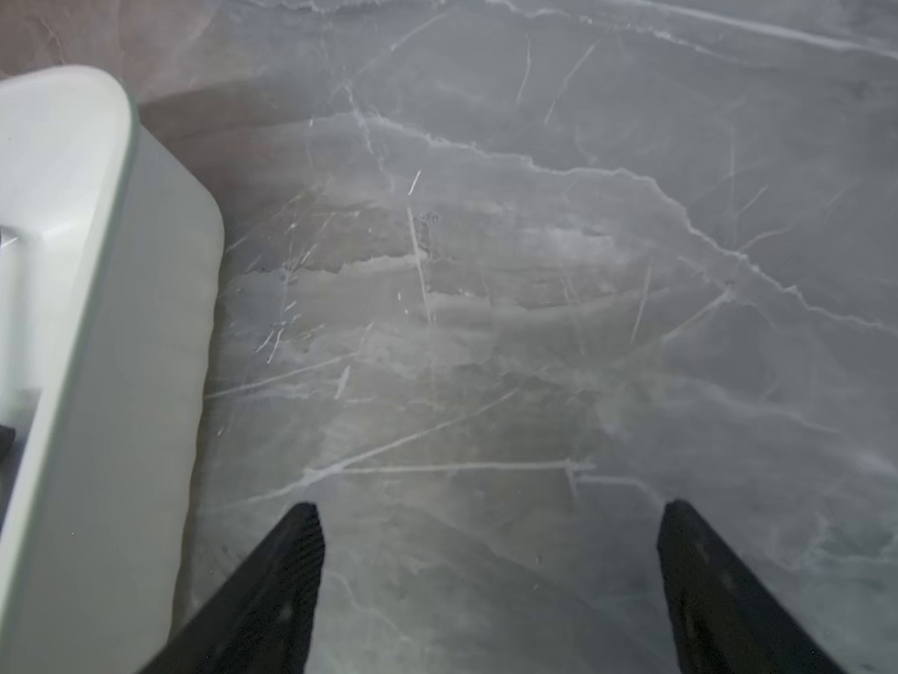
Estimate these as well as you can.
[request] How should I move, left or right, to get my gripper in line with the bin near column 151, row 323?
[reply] Left.
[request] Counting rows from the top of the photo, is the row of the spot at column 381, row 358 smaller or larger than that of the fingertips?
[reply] Smaller.
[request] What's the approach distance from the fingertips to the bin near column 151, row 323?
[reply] 6.6 centimetres.
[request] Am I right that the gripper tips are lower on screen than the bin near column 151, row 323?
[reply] Yes.
